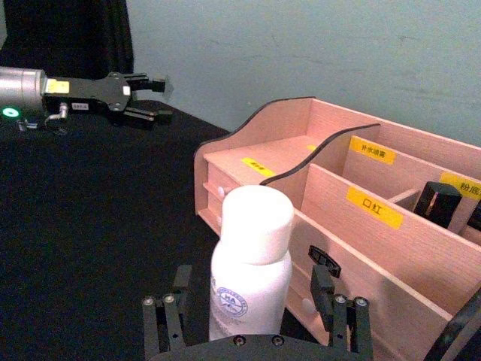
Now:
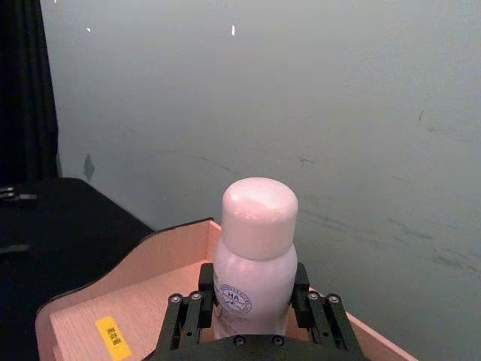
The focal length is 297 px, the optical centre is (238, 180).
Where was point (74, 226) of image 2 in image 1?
[168, 130]
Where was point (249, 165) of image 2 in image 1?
[344, 54]
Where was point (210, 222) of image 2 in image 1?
[313, 99]
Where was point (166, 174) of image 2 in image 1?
[252, 79]
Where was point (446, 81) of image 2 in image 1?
out of view
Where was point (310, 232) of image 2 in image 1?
[403, 107]
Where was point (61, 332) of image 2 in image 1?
[217, 162]
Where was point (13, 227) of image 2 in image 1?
[121, 130]
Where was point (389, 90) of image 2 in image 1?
out of view
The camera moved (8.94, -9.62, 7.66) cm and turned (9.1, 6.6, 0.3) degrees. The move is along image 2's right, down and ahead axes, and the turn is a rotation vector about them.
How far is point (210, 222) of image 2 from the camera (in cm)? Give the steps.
Match in image 1: (313, 99)
Lens distortion: small
Corrected for the turn = (313, 99) rotated by (-9.1, -6.6, -0.3) degrees = (275, 149)
Parallax in y = 149 - 222 = -73 px
Pixels from centre = 149 - 180 = -31 px
Depth = (focal length · move down - pixels from centre · move ahead) / parallax = (297 · (-9.62) - (-31) · 7.66) / (-73) = (-2857.14 - (-237.46)) / (-73) = -2619.68 / (-73) = 35.9 cm
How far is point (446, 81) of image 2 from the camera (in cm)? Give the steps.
Match in image 1: out of view, so can't triangulate
Estimated depth ≈ 24.1 cm
